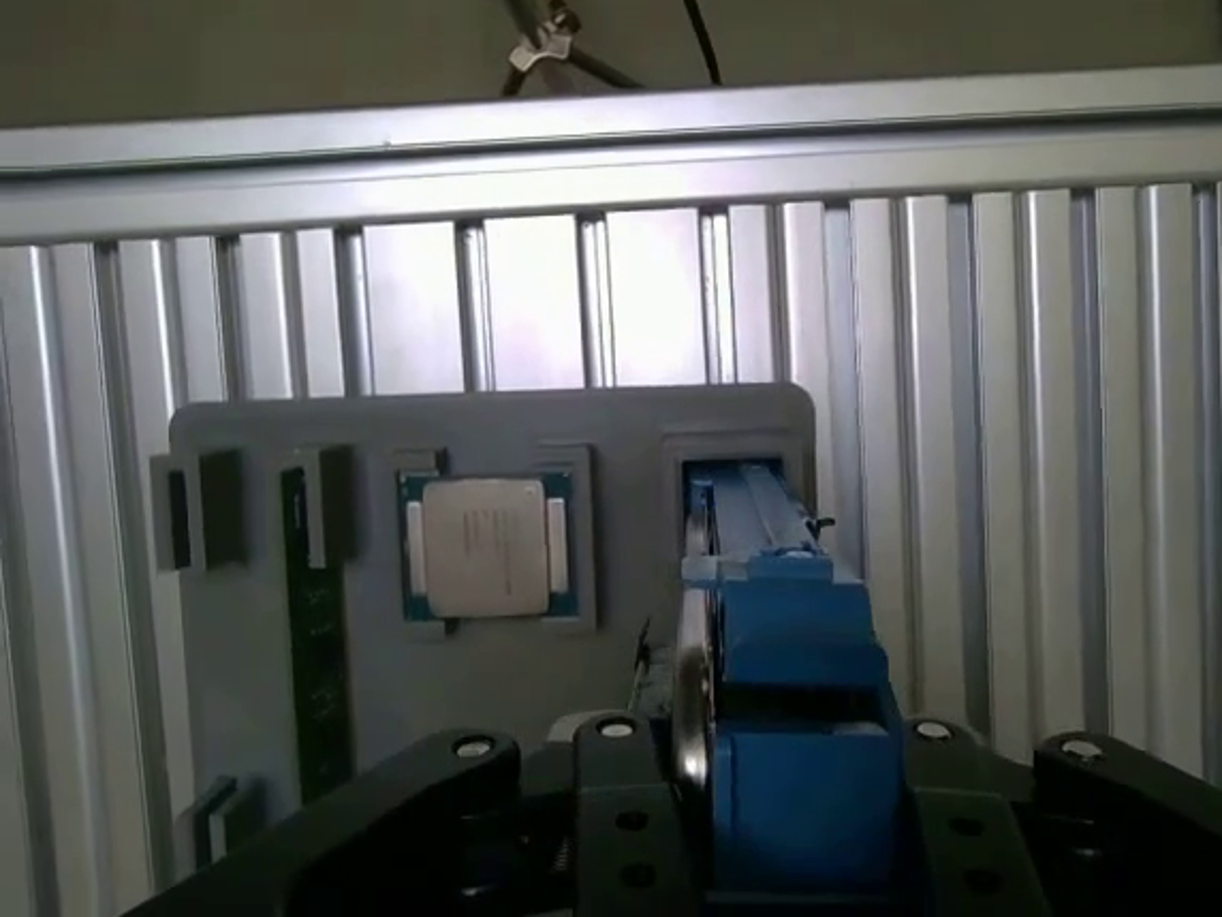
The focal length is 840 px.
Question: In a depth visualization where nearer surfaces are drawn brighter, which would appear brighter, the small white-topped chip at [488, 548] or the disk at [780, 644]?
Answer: the disk

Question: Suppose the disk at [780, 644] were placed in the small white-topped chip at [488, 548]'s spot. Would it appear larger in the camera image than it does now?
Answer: no

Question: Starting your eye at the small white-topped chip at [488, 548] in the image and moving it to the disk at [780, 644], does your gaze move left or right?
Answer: right

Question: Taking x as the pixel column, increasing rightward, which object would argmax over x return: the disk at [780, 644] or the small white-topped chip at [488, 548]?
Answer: the disk

